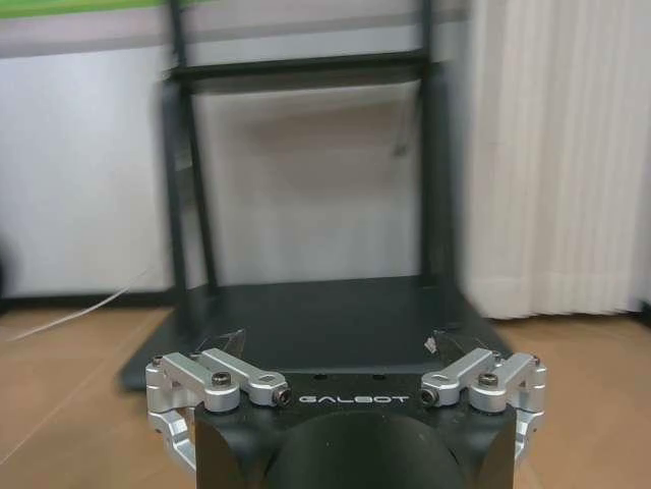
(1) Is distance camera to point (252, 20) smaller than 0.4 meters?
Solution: No
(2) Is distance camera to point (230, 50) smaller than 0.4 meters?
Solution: No
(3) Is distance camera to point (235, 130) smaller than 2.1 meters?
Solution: Yes
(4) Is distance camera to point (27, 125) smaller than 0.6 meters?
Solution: No
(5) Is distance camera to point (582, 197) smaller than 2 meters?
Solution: Yes
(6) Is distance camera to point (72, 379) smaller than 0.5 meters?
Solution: No
